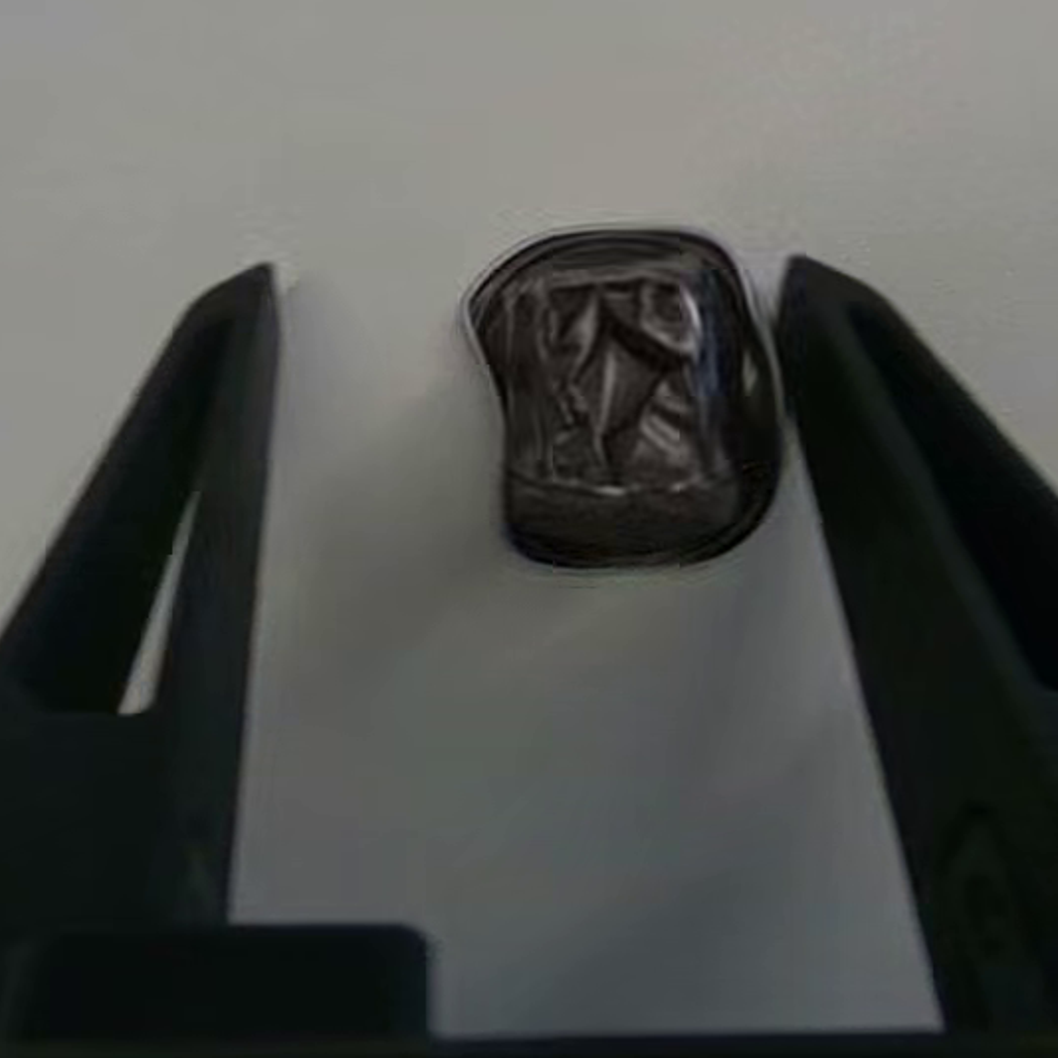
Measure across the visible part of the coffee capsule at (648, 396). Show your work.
Actual size ≈ 2.7 cm
Opposite edges: (500, 421), (769, 376)
Size in pixels = √((769 - 500)² + (421 - 376)²) = 273 px
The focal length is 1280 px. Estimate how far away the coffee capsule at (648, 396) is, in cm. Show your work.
Depth = focal length · actual size / size in pixels = 1280 · 2.7 / 273 = 12.7 cm
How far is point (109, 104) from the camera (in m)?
0.14
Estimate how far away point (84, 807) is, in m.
0.08
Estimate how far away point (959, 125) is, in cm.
13.6
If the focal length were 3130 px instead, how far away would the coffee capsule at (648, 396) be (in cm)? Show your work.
Depth = focal length · actual size / size in pixels = 3130 · 2.7 / 273 = 31.0 cm
